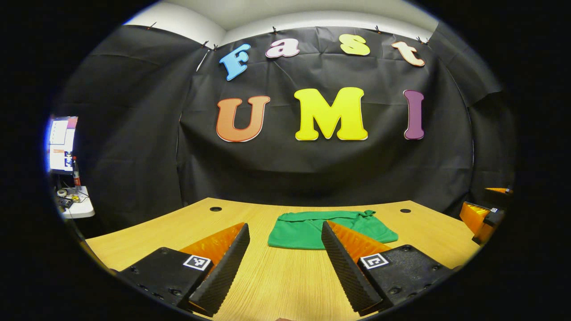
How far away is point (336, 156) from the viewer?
0.616 meters

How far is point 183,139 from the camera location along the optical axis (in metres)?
0.726

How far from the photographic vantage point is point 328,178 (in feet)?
2.076

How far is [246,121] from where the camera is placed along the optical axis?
680mm

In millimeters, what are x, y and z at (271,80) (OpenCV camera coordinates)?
(-66, -520, 666)

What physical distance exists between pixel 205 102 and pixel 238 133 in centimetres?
35.9

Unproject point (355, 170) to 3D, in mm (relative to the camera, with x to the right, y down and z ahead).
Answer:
(342, 43, 615)

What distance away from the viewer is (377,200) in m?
0.600

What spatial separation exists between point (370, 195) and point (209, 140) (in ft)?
2.952

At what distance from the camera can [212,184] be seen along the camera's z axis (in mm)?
716

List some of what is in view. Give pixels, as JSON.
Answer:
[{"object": "wooden tabletop", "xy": [276, 276]}, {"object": "green shirt", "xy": [309, 231]}, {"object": "lit screen", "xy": [60, 142]}]

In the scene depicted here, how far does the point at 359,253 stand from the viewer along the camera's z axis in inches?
2.58

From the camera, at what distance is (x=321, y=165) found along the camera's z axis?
2.063ft

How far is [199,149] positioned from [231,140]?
0.748 feet

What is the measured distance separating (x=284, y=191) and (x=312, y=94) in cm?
56.5
